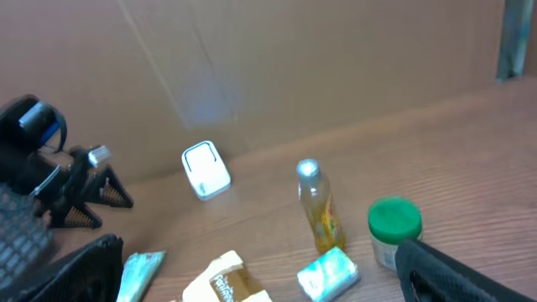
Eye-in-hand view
How far do the arm's fingertips sit from the bottle near column 314, row 184 in millimetres? Format: JSON
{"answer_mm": 287}
